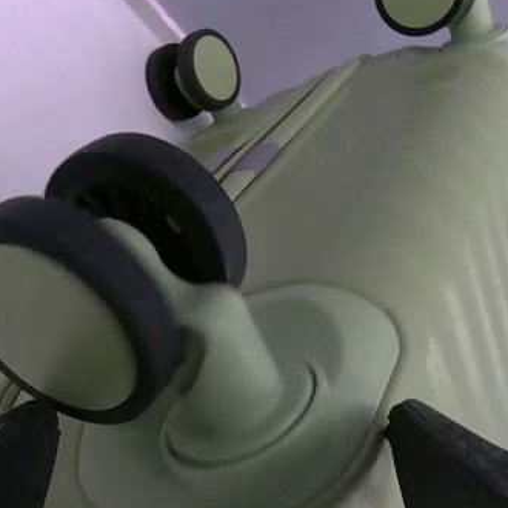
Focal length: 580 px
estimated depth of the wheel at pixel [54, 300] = 11.5 cm
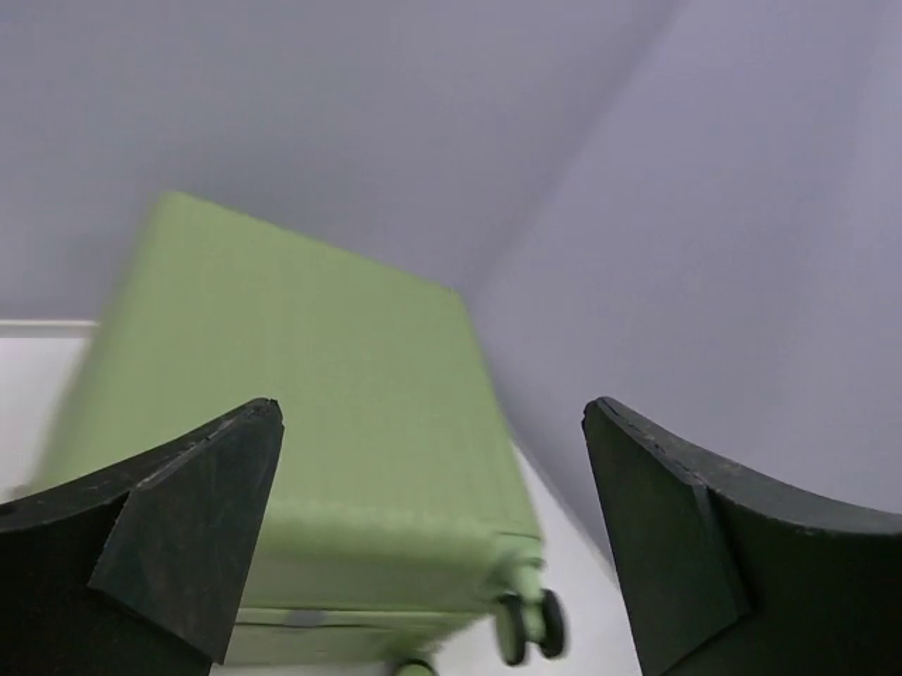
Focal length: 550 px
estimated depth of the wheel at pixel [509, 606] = 42.7 cm
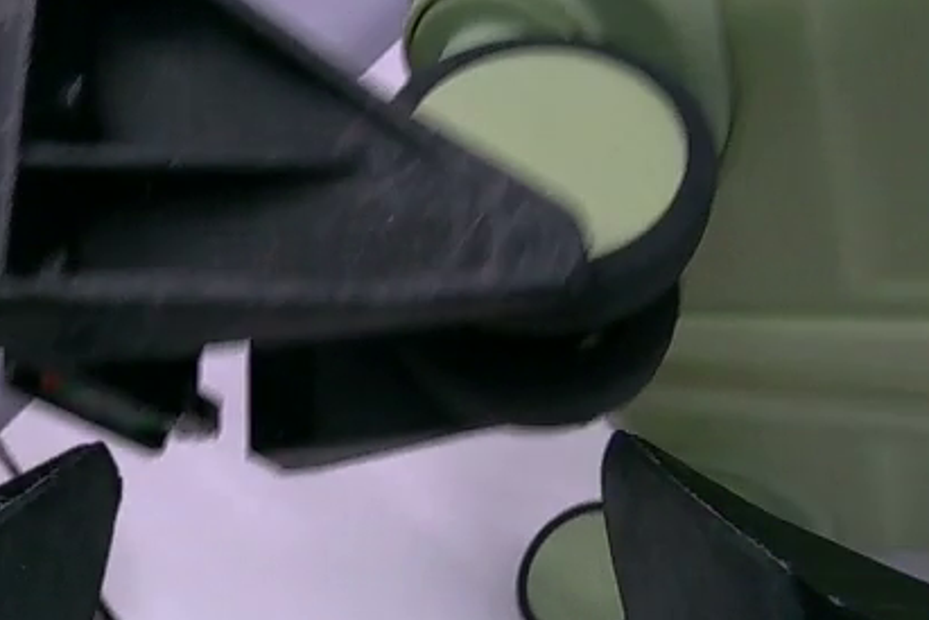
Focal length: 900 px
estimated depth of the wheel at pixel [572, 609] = 32.9 cm
